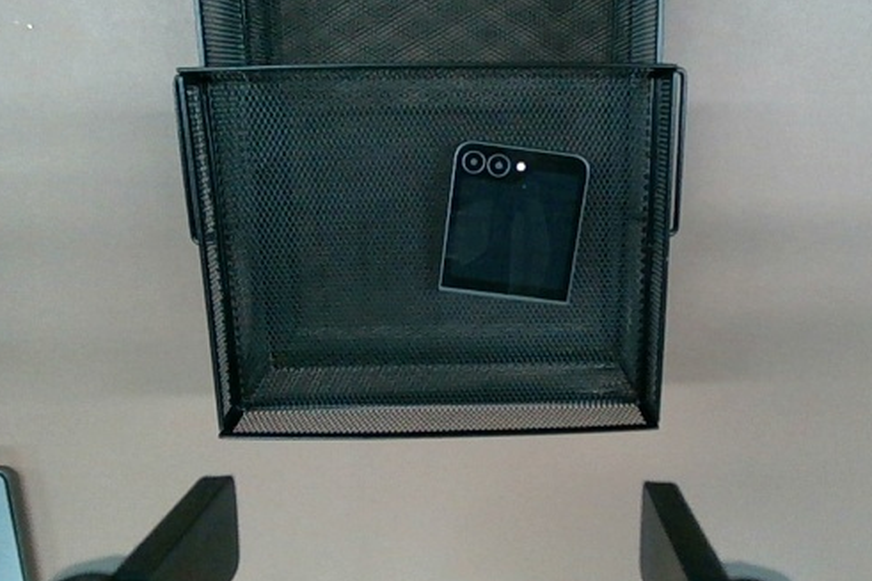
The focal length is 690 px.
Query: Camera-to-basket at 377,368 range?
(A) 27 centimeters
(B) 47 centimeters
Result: B
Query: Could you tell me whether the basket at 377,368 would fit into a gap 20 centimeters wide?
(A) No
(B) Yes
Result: A
